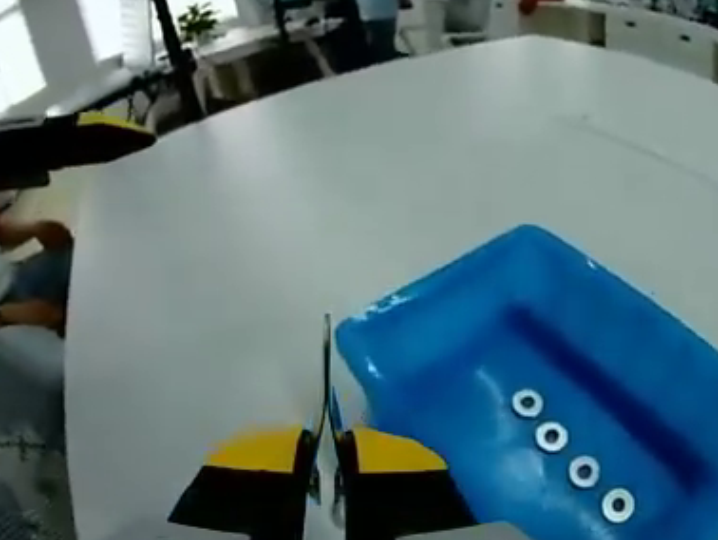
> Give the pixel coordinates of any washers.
(576, 466)
